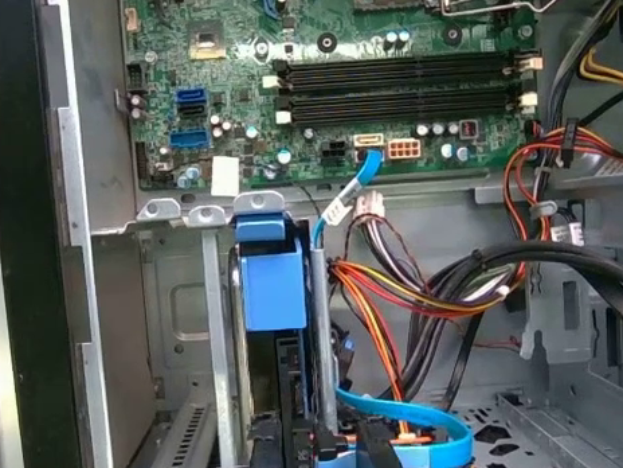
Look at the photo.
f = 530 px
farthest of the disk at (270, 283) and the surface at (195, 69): surface at (195, 69)
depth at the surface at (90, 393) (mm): 173
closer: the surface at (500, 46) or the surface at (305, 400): surface at (305, 400)
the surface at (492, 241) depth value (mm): 351
